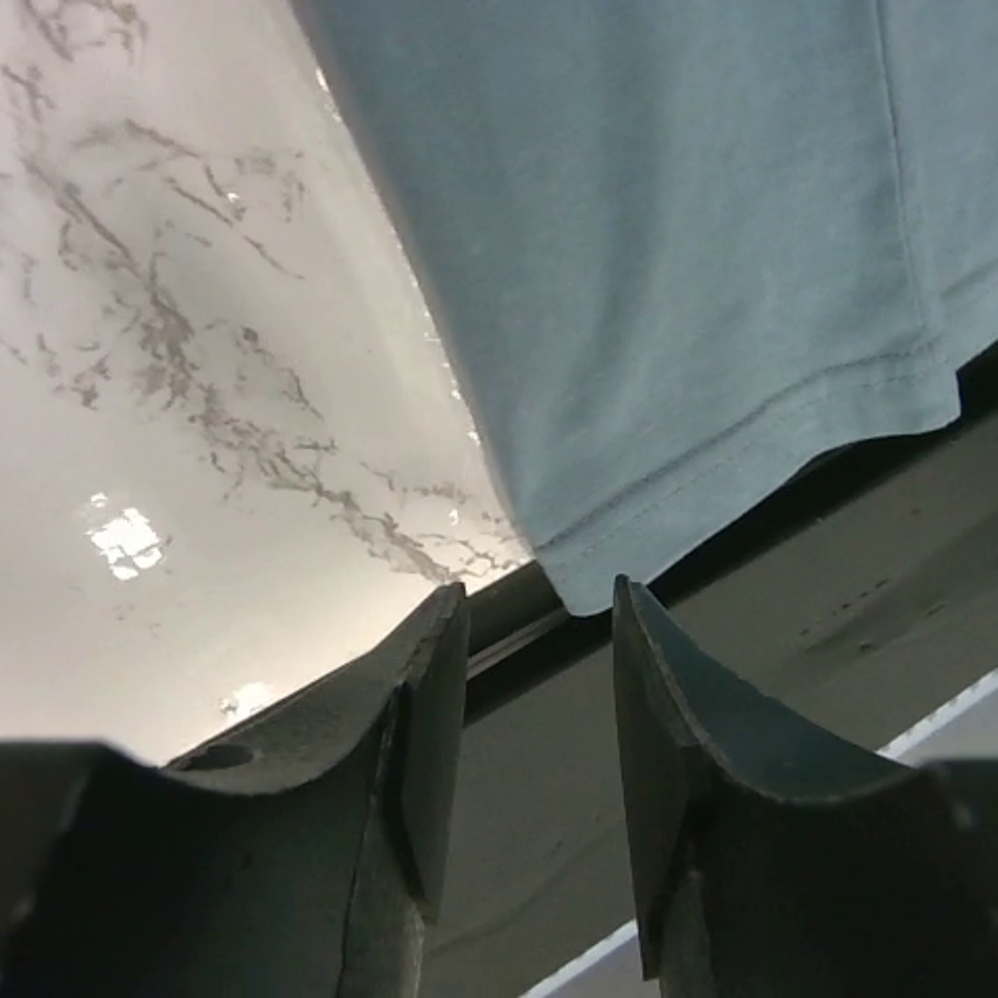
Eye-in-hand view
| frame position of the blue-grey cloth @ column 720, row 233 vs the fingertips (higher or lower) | Higher. |
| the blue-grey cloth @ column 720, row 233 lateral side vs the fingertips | Right. |
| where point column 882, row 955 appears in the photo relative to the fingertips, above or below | Below. |
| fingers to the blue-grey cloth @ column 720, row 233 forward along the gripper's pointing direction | 8 cm. |
